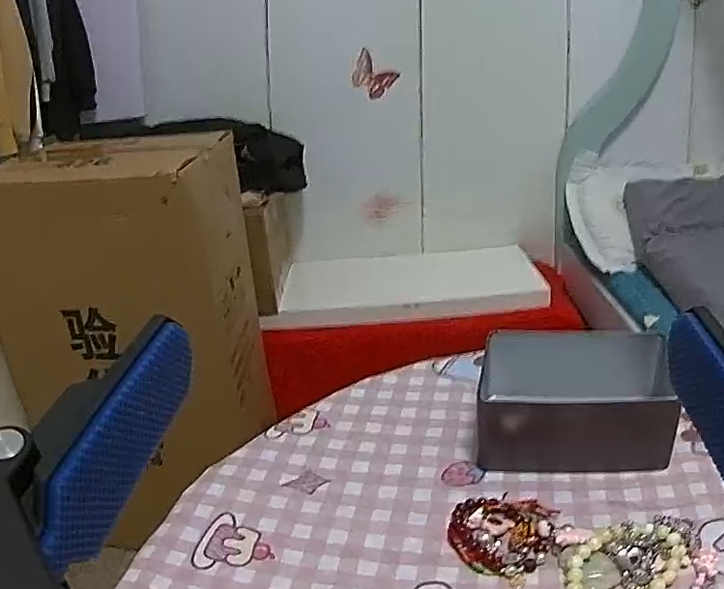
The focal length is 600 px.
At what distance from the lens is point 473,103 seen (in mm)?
1480

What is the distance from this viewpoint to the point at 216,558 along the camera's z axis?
14.17 inches

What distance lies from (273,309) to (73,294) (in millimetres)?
526

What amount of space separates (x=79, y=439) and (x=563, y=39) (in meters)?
1.59

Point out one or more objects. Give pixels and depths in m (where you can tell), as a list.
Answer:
- rectangular grey metal tin (577, 415): 0.383 m
- red bead bracelet (500, 531)

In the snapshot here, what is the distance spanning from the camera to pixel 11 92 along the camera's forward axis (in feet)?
3.31

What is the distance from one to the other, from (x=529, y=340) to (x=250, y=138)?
0.95m

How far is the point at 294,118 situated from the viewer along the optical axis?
149.9 cm

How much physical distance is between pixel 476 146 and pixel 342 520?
1301mm

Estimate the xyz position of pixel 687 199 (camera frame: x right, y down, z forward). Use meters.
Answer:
(0.778, -0.198, 1.274)

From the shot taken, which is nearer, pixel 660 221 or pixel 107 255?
pixel 107 255

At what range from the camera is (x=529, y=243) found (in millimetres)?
1648

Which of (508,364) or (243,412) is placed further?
(243,412)

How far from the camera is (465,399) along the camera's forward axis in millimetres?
508

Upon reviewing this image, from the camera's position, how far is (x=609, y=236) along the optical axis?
137.7 cm

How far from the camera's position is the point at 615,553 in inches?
12.77

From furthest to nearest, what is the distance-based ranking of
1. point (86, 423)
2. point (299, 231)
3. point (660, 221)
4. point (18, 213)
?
point (299, 231)
point (660, 221)
point (18, 213)
point (86, 423)

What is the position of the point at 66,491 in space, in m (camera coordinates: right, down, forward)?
(-0.042, 0.030, 0.075)
